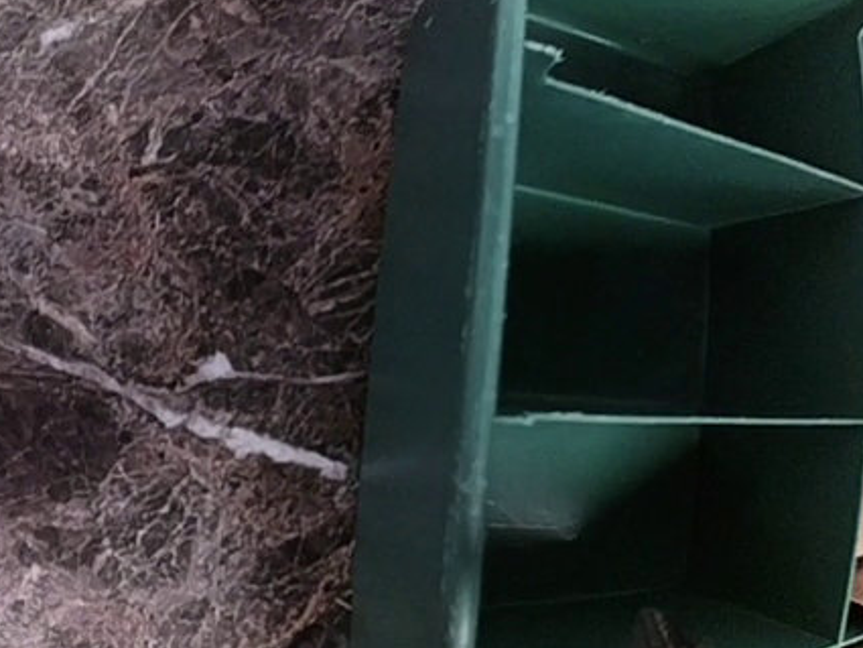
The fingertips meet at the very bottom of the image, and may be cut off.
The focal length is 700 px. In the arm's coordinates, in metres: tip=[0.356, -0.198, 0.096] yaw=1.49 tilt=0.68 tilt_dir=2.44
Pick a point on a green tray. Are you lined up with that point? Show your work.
Green tray: at (628, 382)
Where the gripper would land, going straight down: (425, 596)
Error right in the image ~ 0.083 m
Error up in the image ~ 0.036 m
Image right, in the arm's axes = (cos(yaw), sin(yaw)) = (cos(1.49), sin(1.49)) = (0.081, 0.997)
Image up, in the arm's axes = (-sin(yaw), cos(yaw)) = (-0.997, 0.081)
Move = error right * image right + error up * image up = 0.083 * (0.081, 0.997) + 0.036 * (-0.997, 0.081) = (-0.029, 0.086) m
Goal = tip + move = (0.356, -0.198) + (-0.029, 0.086) = (0.327, -0.112) m
Distance to move = sqrt((-0.029)**2 + 0.086**2) = 0.091 m
Lined up (within 0.02 m)? 0.091 >= 0.02, so no
